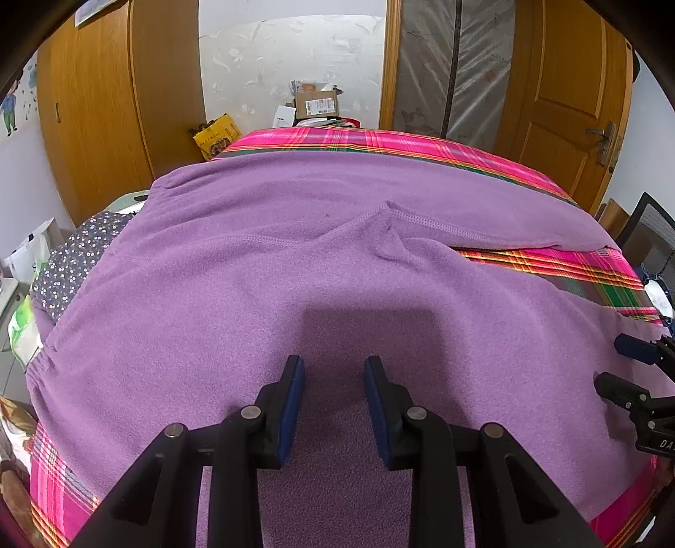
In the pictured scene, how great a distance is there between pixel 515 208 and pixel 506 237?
112 millimetres

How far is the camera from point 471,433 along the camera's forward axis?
6.8 centimetres

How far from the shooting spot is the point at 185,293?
0.15 metres

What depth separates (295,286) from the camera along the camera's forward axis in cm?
16.0

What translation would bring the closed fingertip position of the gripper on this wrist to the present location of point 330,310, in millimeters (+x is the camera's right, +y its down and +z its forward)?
(-2, -26, 19)

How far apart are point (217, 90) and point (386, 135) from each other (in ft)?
3.88

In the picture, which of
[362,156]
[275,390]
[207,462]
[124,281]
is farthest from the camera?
[362,156]

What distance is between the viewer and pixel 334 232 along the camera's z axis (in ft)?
0.60

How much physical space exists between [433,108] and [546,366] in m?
1.70

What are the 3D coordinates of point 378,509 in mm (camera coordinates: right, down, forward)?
(19, 93, 82)

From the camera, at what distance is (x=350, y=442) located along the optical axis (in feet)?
0.34

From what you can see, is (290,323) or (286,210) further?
(286,210)

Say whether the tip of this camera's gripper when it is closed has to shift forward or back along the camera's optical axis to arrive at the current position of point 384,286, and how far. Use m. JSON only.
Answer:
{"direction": "forward", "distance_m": 0.033}

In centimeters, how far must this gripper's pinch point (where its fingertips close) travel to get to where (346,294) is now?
4.6

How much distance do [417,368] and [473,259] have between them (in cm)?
12.2

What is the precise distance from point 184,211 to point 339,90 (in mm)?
1209

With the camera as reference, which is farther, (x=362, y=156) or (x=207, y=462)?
(x=362, y=156)

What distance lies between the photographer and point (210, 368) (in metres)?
0.12

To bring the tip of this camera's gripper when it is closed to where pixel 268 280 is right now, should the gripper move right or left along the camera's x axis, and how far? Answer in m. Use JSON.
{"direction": "left", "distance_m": 0.042}

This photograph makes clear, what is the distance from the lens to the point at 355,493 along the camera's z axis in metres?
0.09

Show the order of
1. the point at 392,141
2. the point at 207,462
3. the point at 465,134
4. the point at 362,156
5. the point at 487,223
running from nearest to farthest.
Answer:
the point at 207,462, the point at 487,223, the point at 362,156, the point at 392,141, the point at 465,134

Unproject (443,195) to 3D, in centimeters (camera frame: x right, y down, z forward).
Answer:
(12.1, -11.2, 25.6)

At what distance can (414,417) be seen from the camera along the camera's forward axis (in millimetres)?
74

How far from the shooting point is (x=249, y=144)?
39.1cm

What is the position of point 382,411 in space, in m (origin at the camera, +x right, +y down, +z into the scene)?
(0.016, 0.039, 0.080)

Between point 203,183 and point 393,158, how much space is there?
24.7 centimetres
